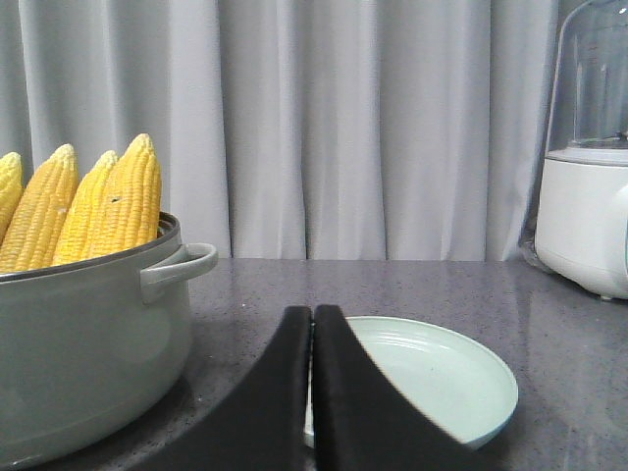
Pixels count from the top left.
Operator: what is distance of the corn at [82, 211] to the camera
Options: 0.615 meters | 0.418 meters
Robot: 0.418 meters
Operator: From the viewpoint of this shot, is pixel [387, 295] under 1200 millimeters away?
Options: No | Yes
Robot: Yes
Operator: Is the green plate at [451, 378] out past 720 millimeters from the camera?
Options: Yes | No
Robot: No
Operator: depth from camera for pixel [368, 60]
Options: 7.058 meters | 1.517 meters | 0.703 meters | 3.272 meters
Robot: 0.703 meters
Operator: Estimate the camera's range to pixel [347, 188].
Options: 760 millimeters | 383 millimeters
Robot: 760 millimeters
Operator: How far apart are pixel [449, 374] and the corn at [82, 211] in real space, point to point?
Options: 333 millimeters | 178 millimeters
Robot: 333 millimeters
